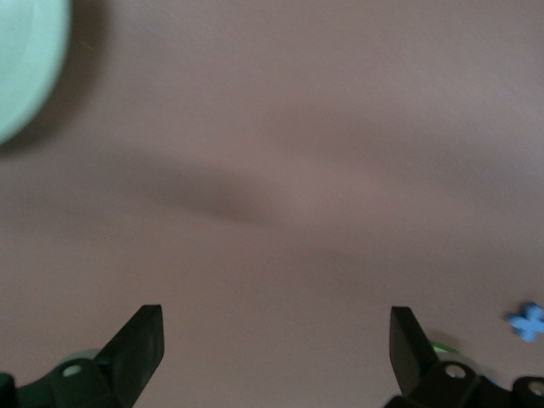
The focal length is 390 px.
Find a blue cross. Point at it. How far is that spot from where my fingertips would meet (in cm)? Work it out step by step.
Where the fingertips would meet: at (276, 328), depth: about 16.4 cm
Blue cross: at (528, 322), depth: about 28.6 cm
Ahead = object depth - fingertip depth = 28.6 - 16.4 = 12.2 cm
Right of the fingertips: about 18.1 cm
Down from the fingertips: about 4.3 cm
Total distance = sqrt(ahead^2 + right^2 + down^2) = sqrt(12.2^2 + 18.1^2 + 4.3^2) = 22.2 cm
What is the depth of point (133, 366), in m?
0.12
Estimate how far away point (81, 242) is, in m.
0.26
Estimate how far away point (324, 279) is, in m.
0.28
